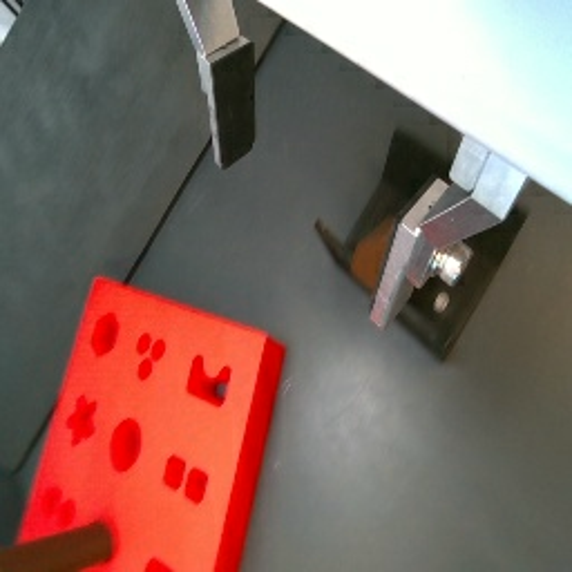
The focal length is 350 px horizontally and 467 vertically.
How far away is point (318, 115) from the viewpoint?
0.39m

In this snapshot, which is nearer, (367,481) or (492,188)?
(492,188)

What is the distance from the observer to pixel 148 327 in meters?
0.36

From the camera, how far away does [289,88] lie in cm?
41.5

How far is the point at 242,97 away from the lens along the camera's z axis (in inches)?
5.13

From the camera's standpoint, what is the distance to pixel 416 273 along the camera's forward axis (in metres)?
0.11

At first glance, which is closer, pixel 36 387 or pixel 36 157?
pixel 36 157

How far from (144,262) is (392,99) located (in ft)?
1.07

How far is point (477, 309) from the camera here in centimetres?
29.3

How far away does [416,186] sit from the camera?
316mm

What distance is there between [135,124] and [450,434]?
409mm

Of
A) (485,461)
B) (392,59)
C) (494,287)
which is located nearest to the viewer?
(392,59)

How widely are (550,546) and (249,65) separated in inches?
12.10

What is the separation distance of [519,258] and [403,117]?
0.487 feet

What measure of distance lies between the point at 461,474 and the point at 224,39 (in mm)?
285

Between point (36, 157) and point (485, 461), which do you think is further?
point (36, 157)

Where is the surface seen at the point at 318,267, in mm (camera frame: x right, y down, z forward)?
(40, -16, 355)

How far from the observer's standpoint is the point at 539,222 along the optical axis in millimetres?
289

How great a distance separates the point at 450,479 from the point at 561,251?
0.16 m

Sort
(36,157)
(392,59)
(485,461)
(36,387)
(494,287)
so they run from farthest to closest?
(36,387) > (36,157) > (494,287) > (485,461) > (392,59)

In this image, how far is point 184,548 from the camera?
0.30 metres

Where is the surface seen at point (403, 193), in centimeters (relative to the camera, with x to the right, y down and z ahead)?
(11.7, -6.7, 32.9)

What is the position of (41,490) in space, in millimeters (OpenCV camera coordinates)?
(-254, 162, 369)
